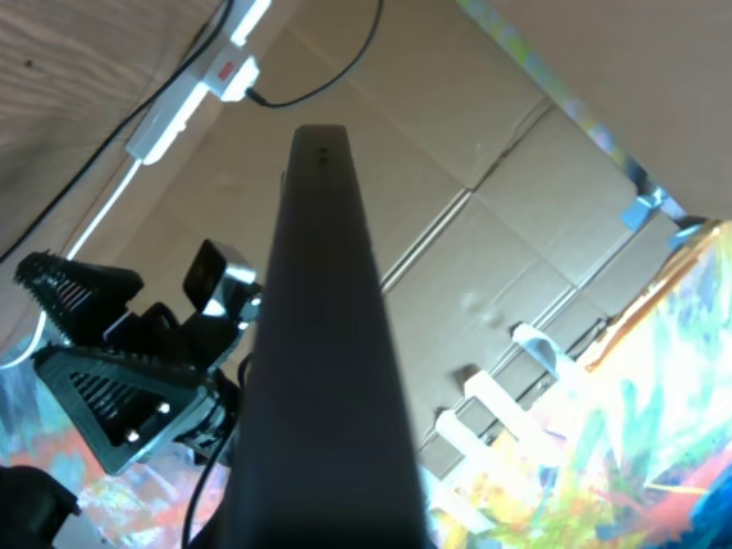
### Check whether the surface at (231,191) lies at a greater depth than the surface at (622,63).
Yes.

### Let me know the depth of the surface at (429,90). Answer in centimeters.
89.3 cm.

### Quick one: depth of the surface at (250,316)? Answer in centimeters.
32.4 cm.

### Depth of the surface at (482,359) from the viewer? Answer in centimeters.
106.7 cm.

### What's the camera's distance to the surface at (496,153)? Answer in centimeters.
93.9 cm.

### Let me know whether the surface at (700,173) is farther from the camera than 40 cm.
Yes.

